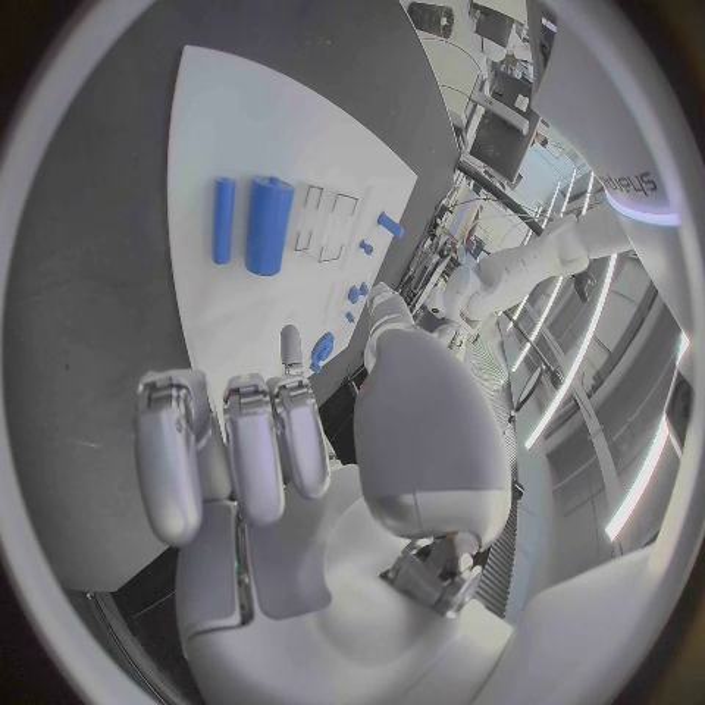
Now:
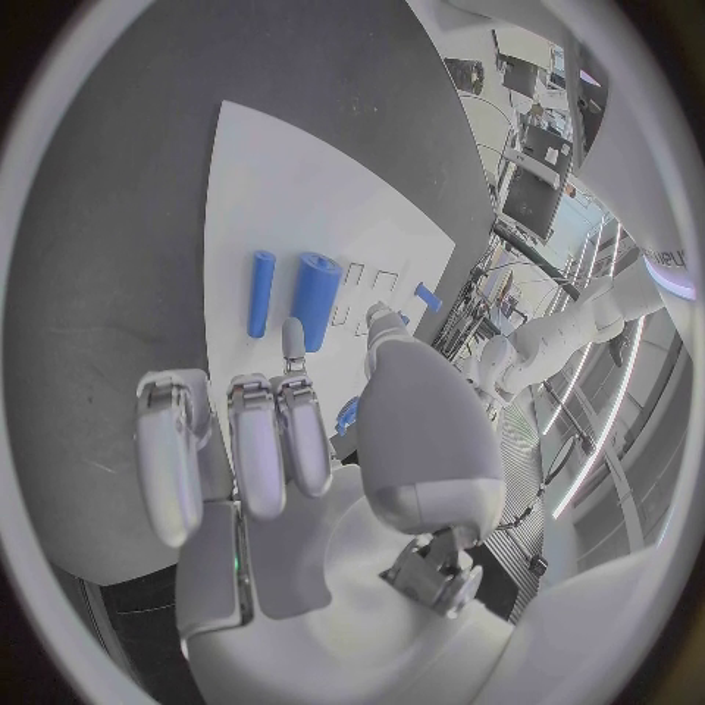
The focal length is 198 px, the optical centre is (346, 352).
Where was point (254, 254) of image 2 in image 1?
[215, 179]
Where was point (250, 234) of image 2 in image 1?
[211, 163]
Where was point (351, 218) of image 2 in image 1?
[309, 144]
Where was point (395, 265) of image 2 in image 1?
[356, 192]
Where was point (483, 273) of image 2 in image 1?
[448, 210]
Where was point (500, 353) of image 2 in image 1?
[463, 281]
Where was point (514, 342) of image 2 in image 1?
[478, 272]
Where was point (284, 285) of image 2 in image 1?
[246, 212]
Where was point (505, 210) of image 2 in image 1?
[473, 152]
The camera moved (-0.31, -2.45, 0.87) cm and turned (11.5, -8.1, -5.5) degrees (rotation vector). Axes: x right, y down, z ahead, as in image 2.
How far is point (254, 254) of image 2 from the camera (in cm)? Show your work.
Same point in image 1: (215, 179)
Lens distortion: too large to triangulate
Depth ≈ 11.3 cm
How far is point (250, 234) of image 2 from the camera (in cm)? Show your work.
Same point in image 1: (211, 163)
Lens distortion: too large to triangulate
Depth ≈ 10.9 cm
